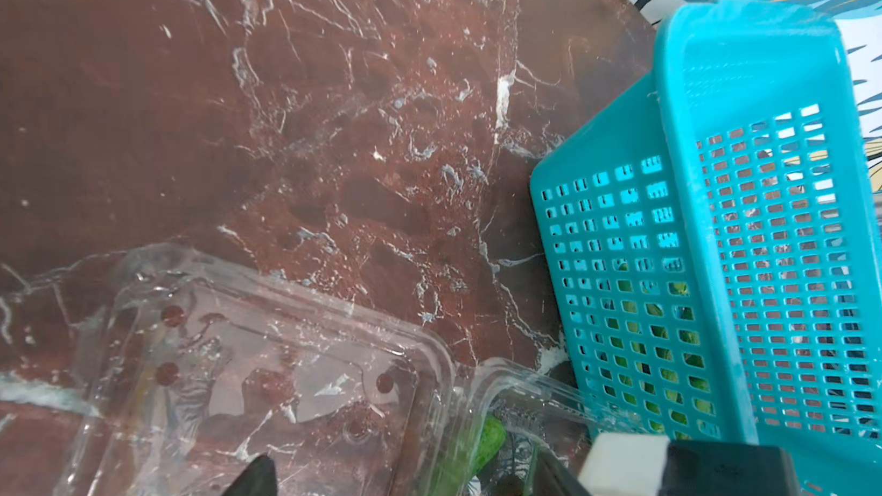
The sideways correction needed to align the end effector with the container @ (237, 367) is 7 cm to the left.
The sideways correction needed to align the end effector with the teal basket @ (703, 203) is 11 cm to the right.
Along the camera's viewing axis, the container @ (237, 367) is 15 cm out.
Projected onto the approach axis, the distance from the fingertips to the teal basket comes to 7 cm.
